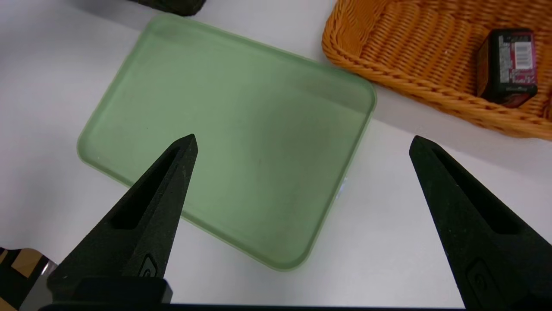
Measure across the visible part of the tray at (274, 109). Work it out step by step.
Real span: about 26.9 cm
Edges: (182, 216), (275, 48)
Span in pixels = sqrt((275 - 182)^2 + (216 - 48)^2) = 192 px
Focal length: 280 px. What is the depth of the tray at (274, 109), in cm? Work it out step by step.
Distance from the camera = focal length * real span / span in pixels = 280 * 26.9 / 192 = 39.2 cm
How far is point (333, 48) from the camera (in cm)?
30.3
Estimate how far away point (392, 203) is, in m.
0.34
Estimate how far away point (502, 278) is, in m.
0.07
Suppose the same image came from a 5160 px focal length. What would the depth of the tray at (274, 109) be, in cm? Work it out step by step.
Distance from the camera = focal length * real span / span in pixels = 5160 * 26.9 / 192 = 722.9 cm
